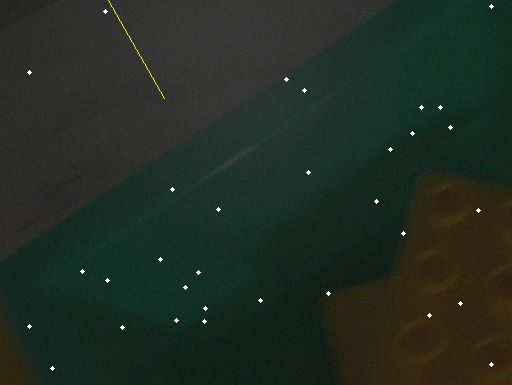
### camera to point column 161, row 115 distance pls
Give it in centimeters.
About 24.9 cm.

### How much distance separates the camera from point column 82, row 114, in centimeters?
About 25.7 cm.

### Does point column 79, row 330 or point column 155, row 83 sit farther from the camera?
Point column 155, row 83.

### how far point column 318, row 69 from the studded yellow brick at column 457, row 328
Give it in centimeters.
About 6.1 cm.

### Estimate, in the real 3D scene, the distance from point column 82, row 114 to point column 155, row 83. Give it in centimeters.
About 2.6 cm.

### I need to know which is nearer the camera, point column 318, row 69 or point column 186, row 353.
Point column 318, row 69.

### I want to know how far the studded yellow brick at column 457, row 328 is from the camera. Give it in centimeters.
About 15.5 cm.

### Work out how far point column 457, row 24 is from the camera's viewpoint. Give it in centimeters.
About 14.7 cm.

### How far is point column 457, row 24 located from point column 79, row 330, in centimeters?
About 9.3 cm.

